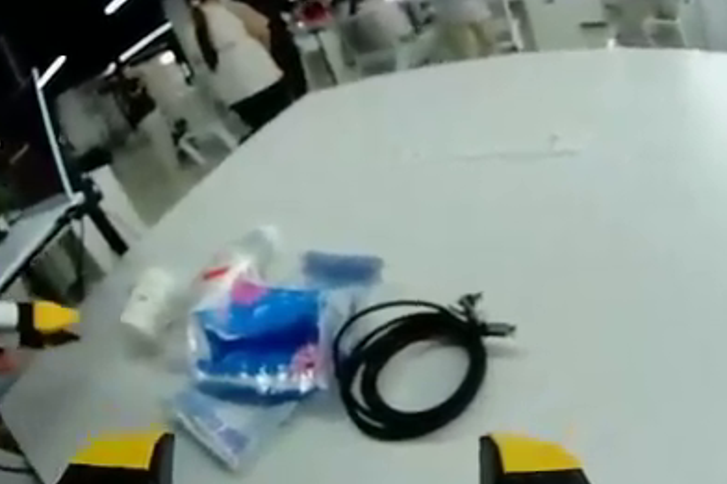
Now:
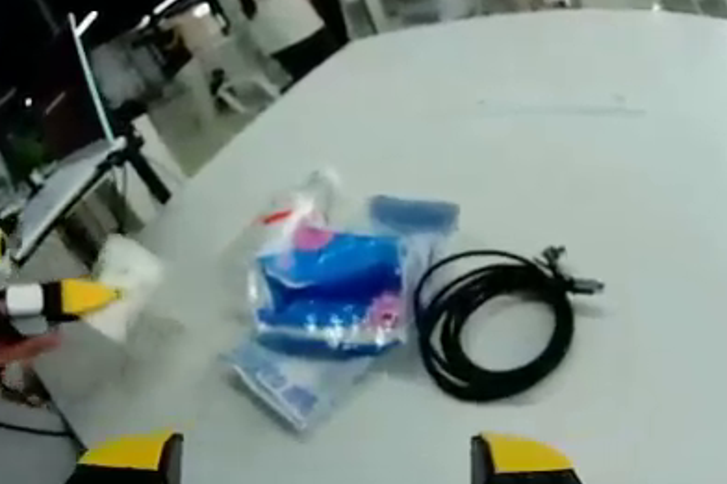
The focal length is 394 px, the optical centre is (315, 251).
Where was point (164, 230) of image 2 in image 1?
[118, 283]
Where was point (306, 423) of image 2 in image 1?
[239, 463]
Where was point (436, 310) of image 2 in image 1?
[357, 358]
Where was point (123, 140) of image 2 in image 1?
[81, 195]
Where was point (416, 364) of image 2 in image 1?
[336, 408]
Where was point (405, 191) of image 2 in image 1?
[335, 246]
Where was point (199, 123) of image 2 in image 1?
[161, 173]
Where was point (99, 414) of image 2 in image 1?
[57, 451]
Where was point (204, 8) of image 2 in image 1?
[169, 56]
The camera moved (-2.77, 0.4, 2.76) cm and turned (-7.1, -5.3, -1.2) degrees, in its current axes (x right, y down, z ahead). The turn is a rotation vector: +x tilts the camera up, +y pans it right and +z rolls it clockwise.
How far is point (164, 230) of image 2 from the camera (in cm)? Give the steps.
Same point in image 1: (118, 283)
Lens distortion: too large to triangulate
Depth ≈ 59.2 cm
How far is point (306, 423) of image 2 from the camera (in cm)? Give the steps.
Same point in image 1: (239, 463)
Lens distortion: too large to triangulate
Depth ≈ 24.3 cm
